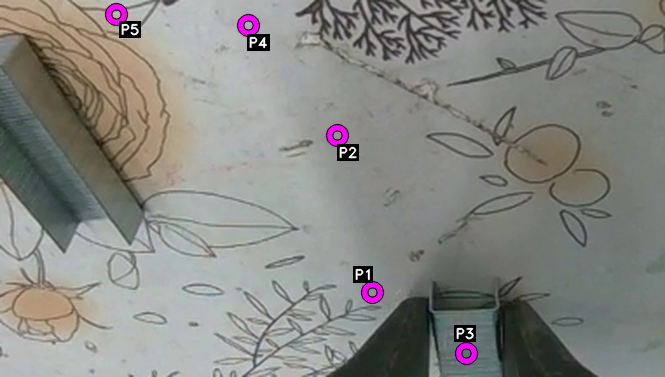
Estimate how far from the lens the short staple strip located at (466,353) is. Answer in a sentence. By my estimate, the short staple strip located at (466,353) is 0.150 m from the camera.
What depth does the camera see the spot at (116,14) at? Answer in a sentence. From the lens, the spot at (116,14) is about 0.110 m away.
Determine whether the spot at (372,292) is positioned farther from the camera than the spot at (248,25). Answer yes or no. Yes
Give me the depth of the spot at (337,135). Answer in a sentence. The spot at (337,135) appears at a camera distance of 0.120 m.
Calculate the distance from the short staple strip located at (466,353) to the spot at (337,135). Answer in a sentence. The spot at (337,135) lies at a distance from the short staple strip located at (466,353) of about 0.058 m.
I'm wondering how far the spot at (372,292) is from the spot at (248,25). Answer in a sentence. The Euclidean distance from the spot at (248,25) to the spot at (372,292) measures 0.060 m.
